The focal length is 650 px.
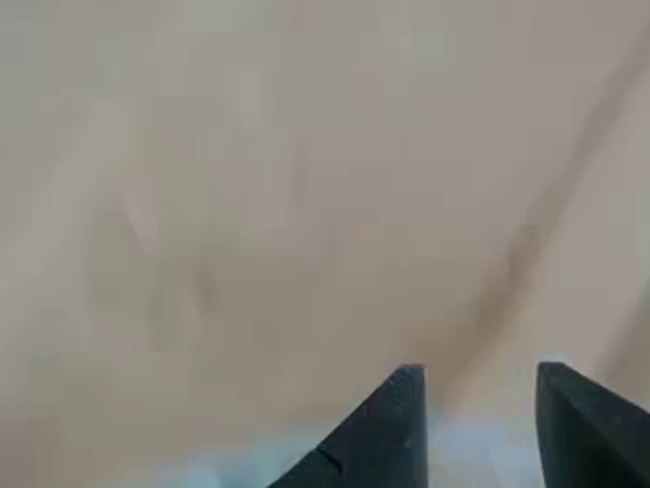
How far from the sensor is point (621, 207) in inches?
8.23

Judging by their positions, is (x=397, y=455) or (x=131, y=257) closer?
(x=397, y=455)

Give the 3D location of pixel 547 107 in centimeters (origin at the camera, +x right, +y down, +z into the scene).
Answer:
(7.4, -4.6, 20.9)

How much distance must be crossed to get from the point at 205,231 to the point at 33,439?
3.40 inches

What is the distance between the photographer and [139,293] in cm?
21.6

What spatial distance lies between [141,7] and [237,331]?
106 millimetres

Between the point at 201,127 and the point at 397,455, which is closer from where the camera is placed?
the point at 397,455

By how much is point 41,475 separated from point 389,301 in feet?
0.41

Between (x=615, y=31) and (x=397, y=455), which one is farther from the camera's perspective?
(x=615, y=31)

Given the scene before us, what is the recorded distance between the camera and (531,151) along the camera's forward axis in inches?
8.26

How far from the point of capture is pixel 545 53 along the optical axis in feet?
0.69

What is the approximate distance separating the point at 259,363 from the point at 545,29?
14.5cm

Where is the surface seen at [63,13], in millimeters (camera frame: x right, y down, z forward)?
(-79, -71, 215)

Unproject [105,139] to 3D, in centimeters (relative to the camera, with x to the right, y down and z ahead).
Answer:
(-6.7, -3.3, 21.5)

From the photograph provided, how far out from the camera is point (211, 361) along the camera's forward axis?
21.6 centimetres

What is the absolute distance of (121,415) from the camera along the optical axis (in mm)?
217

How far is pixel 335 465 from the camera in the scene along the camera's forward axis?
0.07m

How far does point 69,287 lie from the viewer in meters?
0.22

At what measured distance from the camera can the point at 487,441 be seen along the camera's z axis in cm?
21.2

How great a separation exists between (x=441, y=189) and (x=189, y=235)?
3.24 inches

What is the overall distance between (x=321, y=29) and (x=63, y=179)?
0.09m
